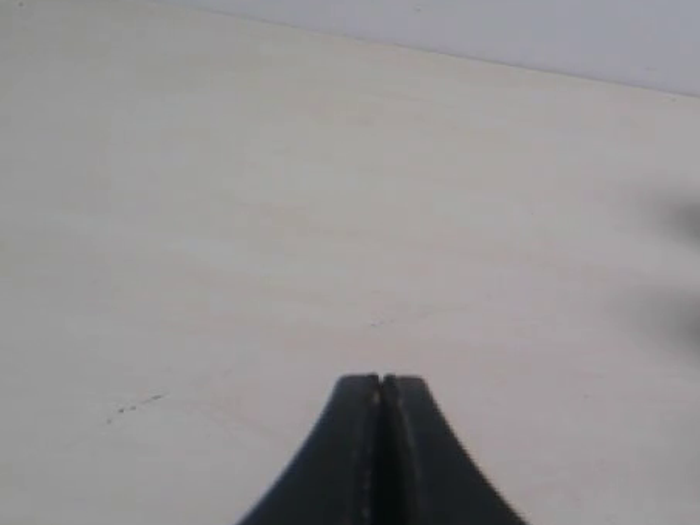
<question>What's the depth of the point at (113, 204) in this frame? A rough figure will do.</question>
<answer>437 millimeters</answer>
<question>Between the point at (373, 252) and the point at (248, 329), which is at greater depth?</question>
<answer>the point at (373, 252)</answer>
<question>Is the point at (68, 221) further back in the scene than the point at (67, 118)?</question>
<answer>no</answer>
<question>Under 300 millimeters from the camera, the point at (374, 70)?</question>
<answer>no</answer>
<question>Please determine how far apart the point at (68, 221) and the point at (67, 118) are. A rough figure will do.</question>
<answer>117 millimeters</answer>
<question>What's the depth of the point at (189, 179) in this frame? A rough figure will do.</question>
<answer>464 millimeters</answer>
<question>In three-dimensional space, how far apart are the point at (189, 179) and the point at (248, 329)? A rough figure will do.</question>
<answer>136 millimeters</answer>
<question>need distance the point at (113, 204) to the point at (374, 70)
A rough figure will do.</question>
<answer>269 millimeters</answer>
